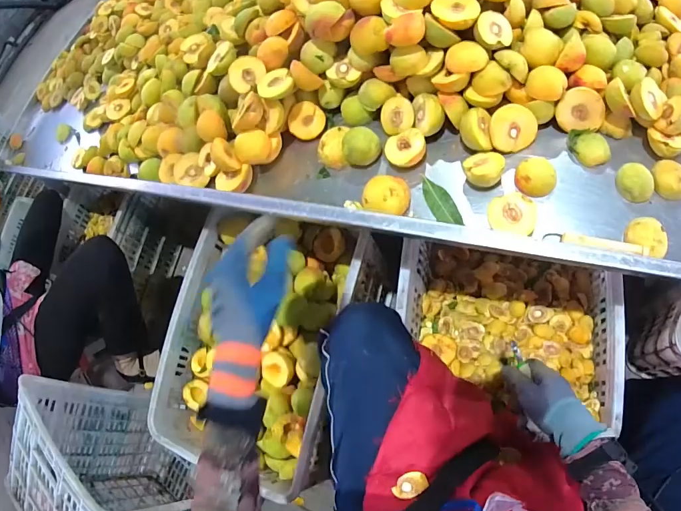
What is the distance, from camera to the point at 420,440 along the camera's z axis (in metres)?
0.462

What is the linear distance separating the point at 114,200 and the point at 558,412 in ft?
4.096

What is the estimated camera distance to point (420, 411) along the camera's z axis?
491 mm

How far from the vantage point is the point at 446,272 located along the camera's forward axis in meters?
0.795

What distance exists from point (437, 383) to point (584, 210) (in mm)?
314

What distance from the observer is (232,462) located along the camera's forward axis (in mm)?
352

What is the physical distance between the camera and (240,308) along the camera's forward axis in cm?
41.0

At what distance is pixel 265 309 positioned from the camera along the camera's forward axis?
0.413 meters

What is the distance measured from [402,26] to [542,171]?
27.2cm

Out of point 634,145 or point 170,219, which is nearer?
point 634,145

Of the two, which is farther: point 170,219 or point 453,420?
point 170,219

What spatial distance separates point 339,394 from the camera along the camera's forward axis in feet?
1.762

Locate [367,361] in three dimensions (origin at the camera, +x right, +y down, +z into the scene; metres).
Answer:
(0.033, 0.139, 0.525)

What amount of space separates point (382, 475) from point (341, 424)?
0.095 m

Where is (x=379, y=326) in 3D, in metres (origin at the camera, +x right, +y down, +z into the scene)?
(0.051, 0.095, 0.546)

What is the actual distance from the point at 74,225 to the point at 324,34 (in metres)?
1.049

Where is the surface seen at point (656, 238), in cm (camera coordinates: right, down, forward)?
(38.5, -2.0, 39.7)

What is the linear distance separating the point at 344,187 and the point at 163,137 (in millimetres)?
380

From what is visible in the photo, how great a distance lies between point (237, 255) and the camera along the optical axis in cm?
42.6

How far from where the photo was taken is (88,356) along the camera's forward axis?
98.2 centimetres
